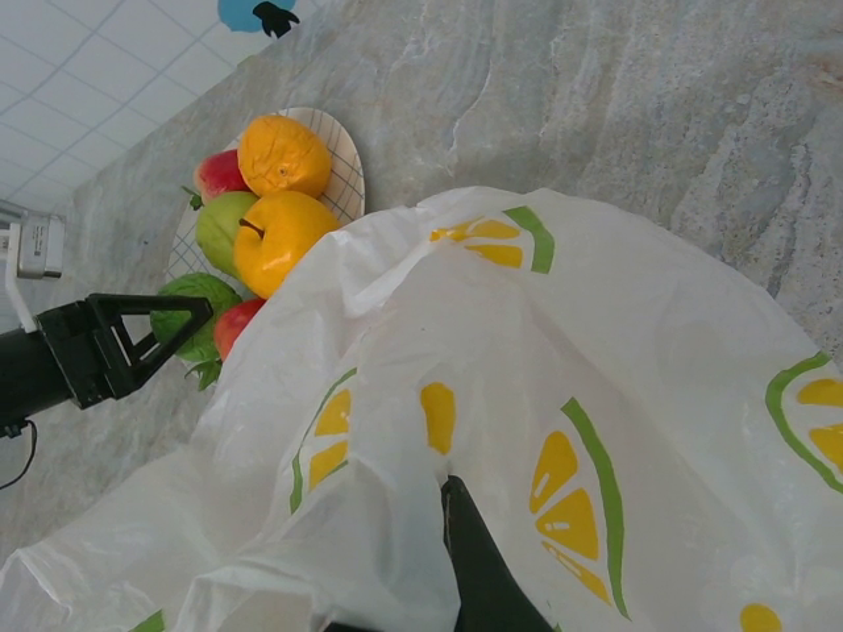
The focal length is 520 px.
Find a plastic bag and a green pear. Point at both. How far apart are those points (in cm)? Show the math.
Plastic bag: pixel (634, 414), depth ~ 19.8 cm
Green pear: pixel (220, 216), depth ~ 38.9 cm
Offset across the image ~ 26.2 cm
Depth offset = 38.9 - 19.8 = 19.1 cm
Total distance = sqrt(offset across the image**2 + depth offset**2) = sqrt(26.2**2 + 19.1**2) = 32.4 cm
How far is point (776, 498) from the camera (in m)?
0.185
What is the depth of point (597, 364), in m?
0.197
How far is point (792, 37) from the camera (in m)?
0.260
